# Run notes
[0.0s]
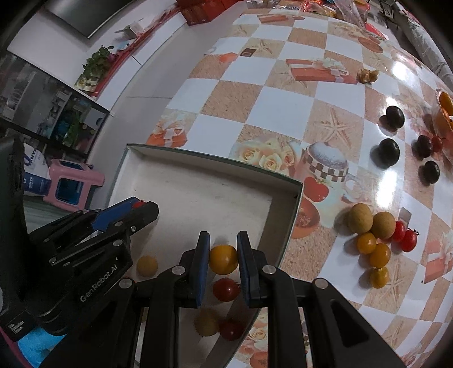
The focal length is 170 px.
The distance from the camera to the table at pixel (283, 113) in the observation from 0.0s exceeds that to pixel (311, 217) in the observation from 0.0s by 2.8 centimeters.
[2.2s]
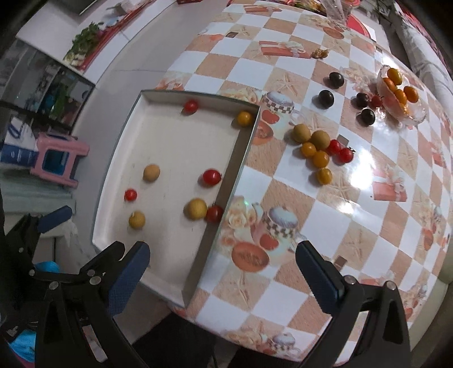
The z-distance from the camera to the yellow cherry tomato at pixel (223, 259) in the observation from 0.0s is 10.4 centimeters.
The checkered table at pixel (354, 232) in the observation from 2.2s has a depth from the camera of 19.6 centimeters.
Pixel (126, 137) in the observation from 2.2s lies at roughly 26.2 centimeters from the camera.
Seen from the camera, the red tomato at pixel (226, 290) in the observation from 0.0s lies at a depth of 13.5 centimeters.
